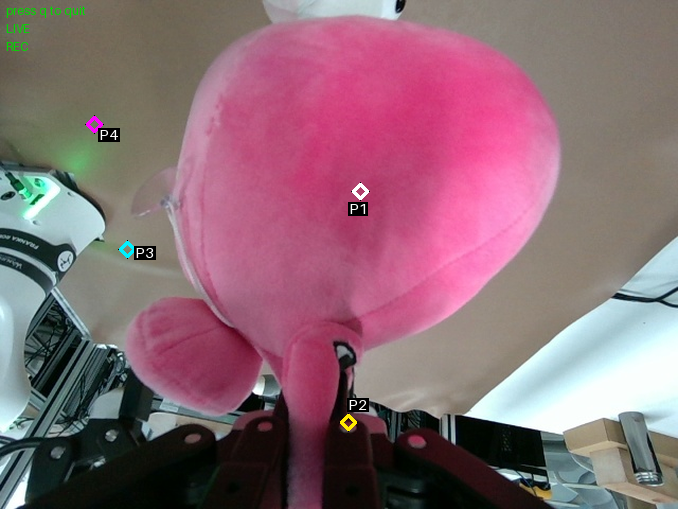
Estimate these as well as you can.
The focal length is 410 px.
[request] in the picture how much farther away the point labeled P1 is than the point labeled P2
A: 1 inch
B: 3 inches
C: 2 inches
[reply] A
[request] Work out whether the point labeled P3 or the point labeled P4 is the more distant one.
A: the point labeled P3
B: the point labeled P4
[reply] A
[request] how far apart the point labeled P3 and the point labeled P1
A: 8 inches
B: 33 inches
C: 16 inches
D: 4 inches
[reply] B
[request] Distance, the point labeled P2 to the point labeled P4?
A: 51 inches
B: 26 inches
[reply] B
